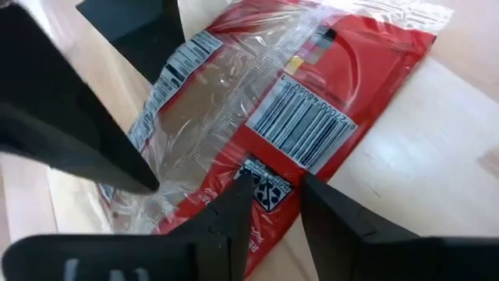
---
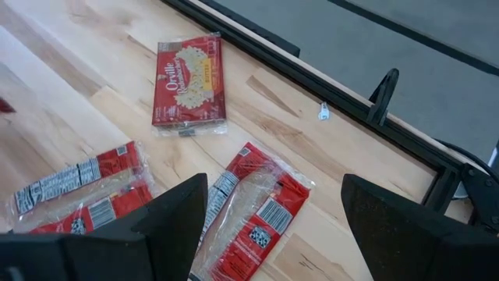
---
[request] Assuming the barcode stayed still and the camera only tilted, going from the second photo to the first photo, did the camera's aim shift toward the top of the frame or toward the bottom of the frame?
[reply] Toward the bottom of the frame
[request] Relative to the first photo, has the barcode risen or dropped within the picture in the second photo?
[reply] Dropped
